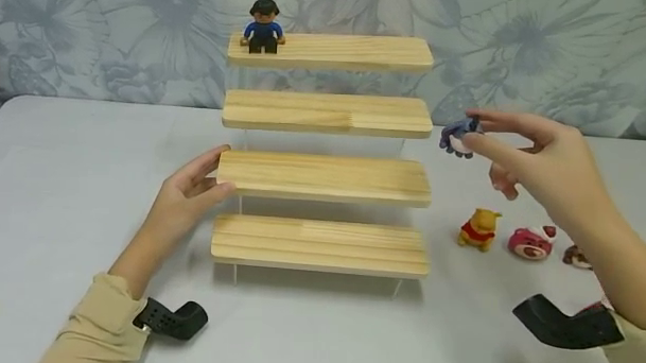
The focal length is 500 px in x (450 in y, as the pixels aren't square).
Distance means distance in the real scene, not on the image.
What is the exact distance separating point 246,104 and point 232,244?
0.513 feet

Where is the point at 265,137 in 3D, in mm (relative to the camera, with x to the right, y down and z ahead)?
(-74, -63, 648)

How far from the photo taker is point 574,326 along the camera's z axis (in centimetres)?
41.2

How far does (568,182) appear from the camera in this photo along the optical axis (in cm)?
39.9

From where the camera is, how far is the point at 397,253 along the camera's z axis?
1.636 ft

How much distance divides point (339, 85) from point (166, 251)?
1.174 feet

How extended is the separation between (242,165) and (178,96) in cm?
25.7

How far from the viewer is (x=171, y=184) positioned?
0.475 m

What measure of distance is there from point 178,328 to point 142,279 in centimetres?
5.7

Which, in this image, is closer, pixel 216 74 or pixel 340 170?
pixel 340 170

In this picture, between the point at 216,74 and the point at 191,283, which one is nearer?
the point at 191,283

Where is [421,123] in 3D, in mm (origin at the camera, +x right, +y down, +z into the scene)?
(91, -62, 497)

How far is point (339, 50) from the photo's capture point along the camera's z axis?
1.606 ft

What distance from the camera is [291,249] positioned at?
0.483 metres

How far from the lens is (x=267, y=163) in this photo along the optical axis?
1.653 feet

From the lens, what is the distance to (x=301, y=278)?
1.702ft

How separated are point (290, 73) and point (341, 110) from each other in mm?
201

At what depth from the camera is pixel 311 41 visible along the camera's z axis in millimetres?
497

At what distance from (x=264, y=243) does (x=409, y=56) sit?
0.244m

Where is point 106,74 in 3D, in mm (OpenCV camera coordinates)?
(-303, -166, 651)
